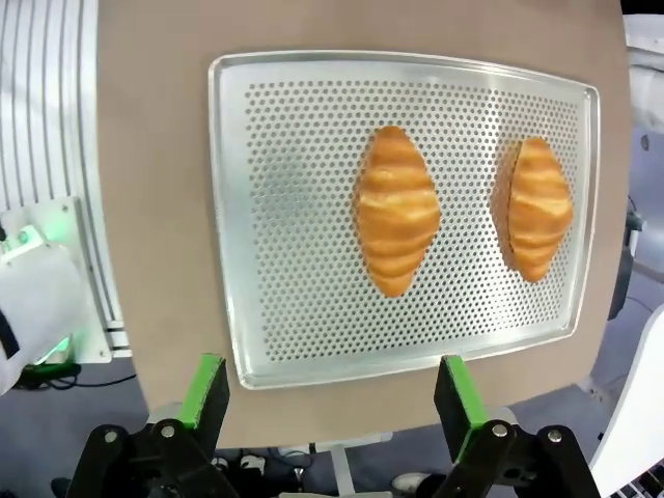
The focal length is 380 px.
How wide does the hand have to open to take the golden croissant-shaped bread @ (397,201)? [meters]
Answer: 0.069m
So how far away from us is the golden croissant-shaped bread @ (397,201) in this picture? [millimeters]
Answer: Depth: 288mm.
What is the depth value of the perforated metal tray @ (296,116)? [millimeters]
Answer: About 301mm from the camera.
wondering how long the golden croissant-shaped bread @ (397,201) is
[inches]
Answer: Looks like 5.7in.
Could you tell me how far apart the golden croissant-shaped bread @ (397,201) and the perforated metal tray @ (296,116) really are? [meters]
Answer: It's about 0.111m.
